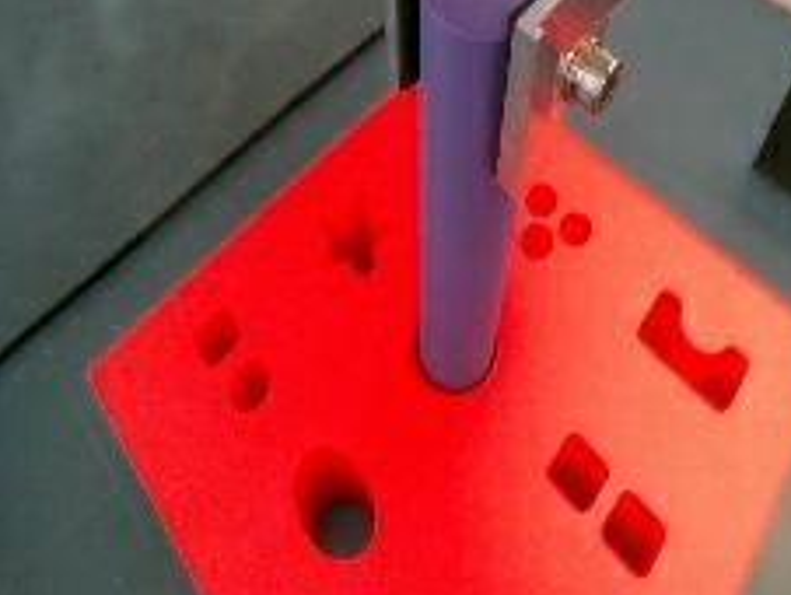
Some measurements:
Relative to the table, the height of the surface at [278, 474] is 5 cm.
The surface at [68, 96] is 6 cm above the table.
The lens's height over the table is 26 cm.
